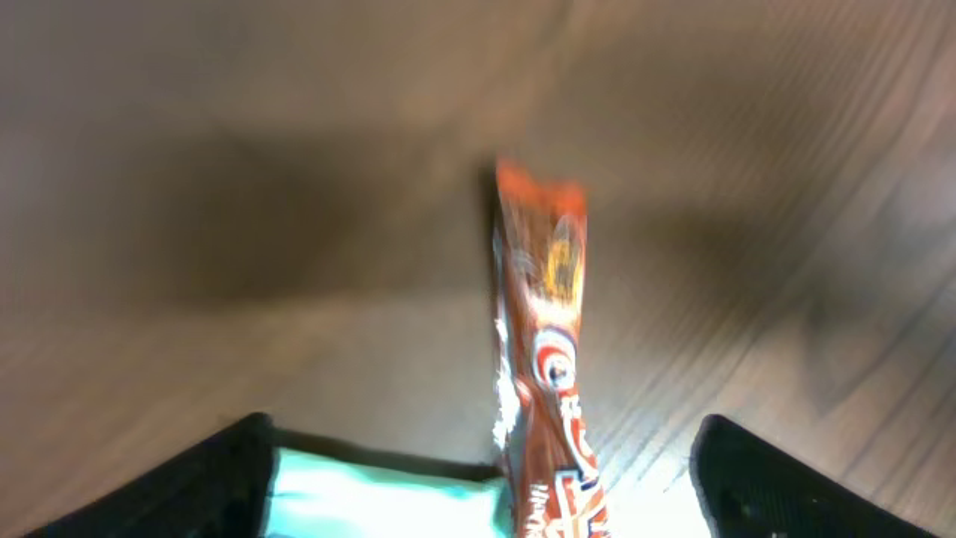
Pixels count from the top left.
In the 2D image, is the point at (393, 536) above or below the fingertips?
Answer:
Below.
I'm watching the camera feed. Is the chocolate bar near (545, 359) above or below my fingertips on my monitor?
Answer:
Above.
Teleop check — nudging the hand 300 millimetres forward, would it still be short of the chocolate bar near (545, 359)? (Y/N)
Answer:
N.
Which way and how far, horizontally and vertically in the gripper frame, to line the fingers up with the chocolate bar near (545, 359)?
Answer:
Right 34 millimetres and down 81 millimetres.
